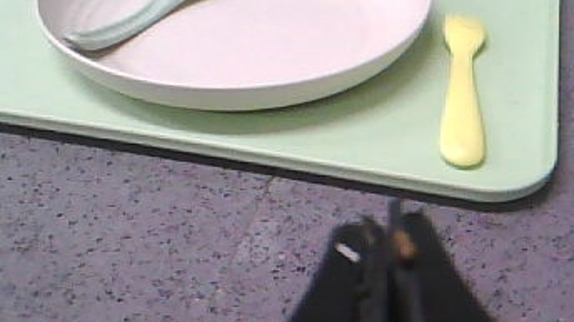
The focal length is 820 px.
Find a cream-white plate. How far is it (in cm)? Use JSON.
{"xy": [331, 4], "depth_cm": 53.1}
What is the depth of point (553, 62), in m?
0.468
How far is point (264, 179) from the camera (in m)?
0.383
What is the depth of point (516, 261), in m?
0.345
